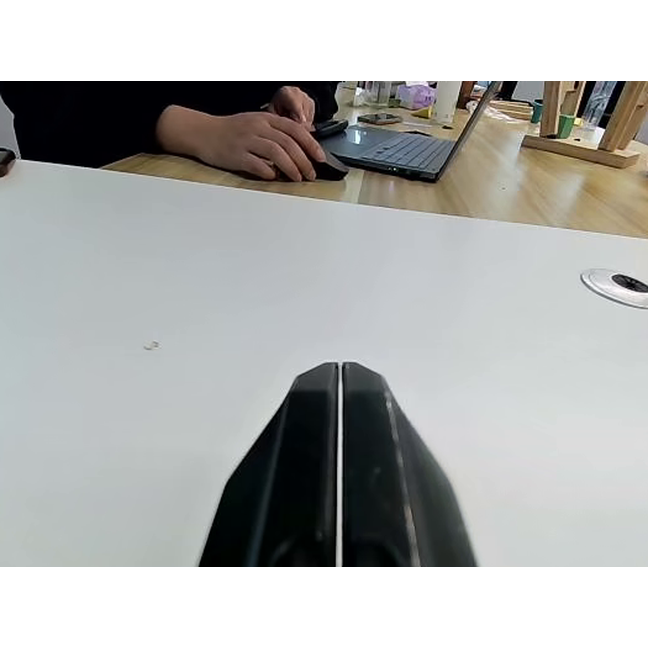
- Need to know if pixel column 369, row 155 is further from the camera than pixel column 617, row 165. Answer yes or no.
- no
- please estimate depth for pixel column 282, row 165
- 17.5 in
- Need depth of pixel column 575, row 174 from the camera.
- 24.3 in
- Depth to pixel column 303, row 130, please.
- 18.0 in
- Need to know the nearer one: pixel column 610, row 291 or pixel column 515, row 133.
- pixel column 610, row 291
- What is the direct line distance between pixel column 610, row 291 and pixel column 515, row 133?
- 32.2 in
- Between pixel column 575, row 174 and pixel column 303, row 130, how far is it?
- 18.4 in
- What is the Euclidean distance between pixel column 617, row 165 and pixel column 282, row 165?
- 25.9 in
